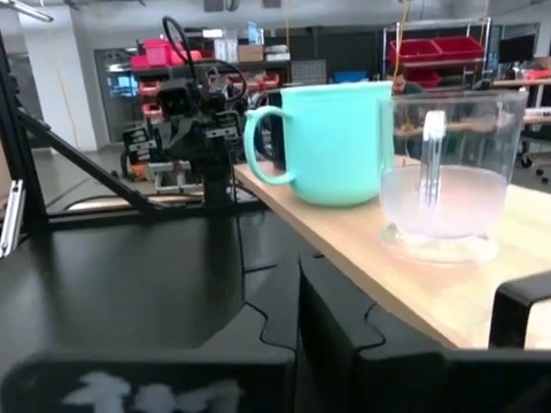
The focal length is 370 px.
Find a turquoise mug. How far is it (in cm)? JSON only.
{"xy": [335, 115], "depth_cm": 26.1}
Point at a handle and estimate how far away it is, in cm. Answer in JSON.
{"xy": [254, 115], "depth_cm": 26.3}
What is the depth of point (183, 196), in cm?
77.8
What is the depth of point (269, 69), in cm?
182.1
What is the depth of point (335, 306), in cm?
7.2
